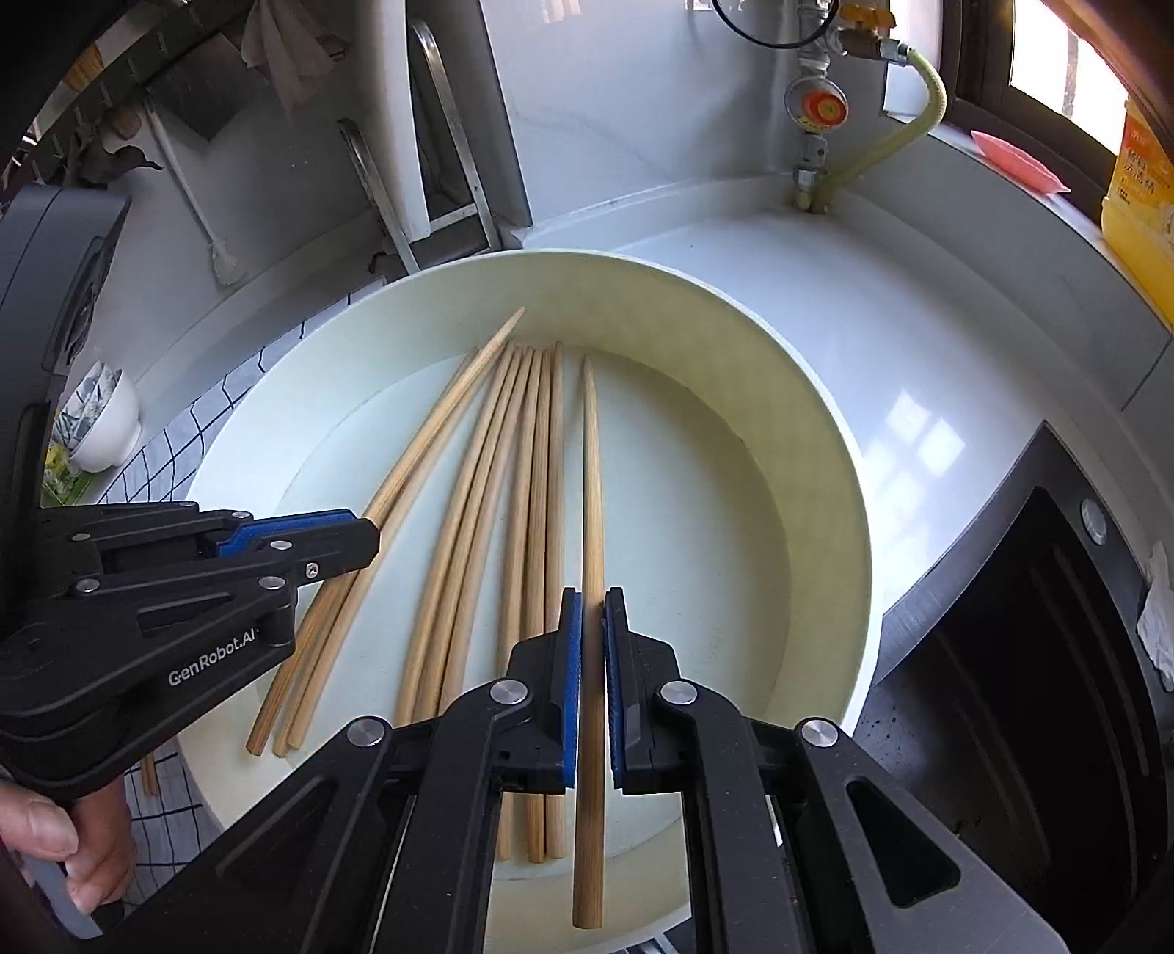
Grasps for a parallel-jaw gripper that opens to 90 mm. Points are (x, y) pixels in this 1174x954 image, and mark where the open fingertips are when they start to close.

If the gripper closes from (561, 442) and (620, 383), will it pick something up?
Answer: No

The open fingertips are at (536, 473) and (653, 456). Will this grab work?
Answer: Yes

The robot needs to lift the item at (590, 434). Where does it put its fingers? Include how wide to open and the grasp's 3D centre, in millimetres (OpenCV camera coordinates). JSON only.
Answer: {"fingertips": [[563, 417], [620, 410]], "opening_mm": 27, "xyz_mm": [1, -41, 209]}

